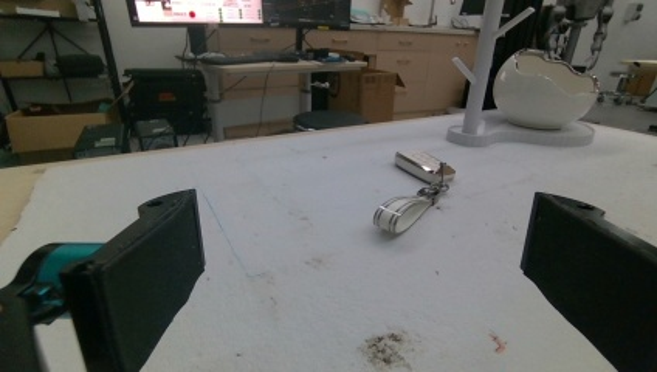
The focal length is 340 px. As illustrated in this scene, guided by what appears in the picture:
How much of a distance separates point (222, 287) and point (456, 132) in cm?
38.3

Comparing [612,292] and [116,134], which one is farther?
[116,134]

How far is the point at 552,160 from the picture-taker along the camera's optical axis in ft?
1.34

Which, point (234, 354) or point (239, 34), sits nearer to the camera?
point (234, 354)

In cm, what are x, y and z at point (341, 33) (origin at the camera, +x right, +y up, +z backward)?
(10.3, 121.7, -267.2)

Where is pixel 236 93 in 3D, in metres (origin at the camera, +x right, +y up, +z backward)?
(-0.537, 0.537, -1.951)

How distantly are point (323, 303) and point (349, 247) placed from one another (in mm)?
56

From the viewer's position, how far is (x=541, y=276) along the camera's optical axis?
0.09 m

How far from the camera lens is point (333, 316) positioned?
17.4 centimetres

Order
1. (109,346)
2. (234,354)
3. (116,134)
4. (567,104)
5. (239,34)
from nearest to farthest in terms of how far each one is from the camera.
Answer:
(109,346), (234,354), (567,104), (116,134), (239,34)

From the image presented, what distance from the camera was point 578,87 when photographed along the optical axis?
499mm

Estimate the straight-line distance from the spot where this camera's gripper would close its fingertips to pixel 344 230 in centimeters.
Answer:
14.0

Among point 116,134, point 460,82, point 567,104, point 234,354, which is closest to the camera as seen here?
point 234,354

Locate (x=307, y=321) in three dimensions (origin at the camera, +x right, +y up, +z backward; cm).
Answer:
(-1.1, -6.9, -17.1)

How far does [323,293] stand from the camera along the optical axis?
18.9 cm

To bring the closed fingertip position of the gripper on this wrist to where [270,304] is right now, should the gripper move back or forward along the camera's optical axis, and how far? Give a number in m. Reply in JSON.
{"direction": "forward", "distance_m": 0.067}

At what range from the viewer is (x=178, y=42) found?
8.840ft

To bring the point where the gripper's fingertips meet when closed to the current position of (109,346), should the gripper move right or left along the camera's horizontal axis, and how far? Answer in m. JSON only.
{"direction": "left", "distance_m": 0.045}

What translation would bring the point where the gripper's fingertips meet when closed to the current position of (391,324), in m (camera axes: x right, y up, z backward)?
(0.022, -0.063, -0.057)

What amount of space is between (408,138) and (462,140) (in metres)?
0.07

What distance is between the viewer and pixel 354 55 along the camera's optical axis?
224.5cm

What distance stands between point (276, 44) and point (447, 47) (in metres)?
1.71

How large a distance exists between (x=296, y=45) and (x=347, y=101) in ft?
1.89

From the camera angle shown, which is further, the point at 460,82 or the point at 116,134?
the point at 460,82

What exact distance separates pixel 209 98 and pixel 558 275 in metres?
1.84

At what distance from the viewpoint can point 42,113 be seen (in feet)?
6.43

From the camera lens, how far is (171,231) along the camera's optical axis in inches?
2.87
